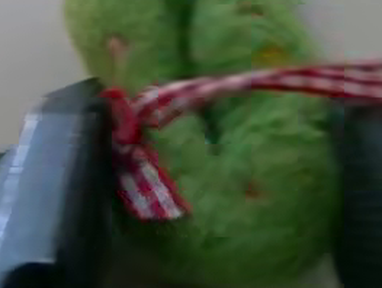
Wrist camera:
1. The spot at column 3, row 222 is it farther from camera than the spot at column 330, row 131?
no
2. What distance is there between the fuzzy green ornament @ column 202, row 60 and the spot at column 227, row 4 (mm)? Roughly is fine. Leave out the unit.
13
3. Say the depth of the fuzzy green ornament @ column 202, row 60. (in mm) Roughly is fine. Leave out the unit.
96
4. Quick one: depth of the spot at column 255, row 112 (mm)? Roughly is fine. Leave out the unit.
86
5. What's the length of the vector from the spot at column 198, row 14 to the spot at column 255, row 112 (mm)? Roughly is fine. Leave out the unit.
25
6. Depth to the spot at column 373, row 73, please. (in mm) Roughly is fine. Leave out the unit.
90
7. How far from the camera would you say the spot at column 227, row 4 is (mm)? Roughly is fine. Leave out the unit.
101
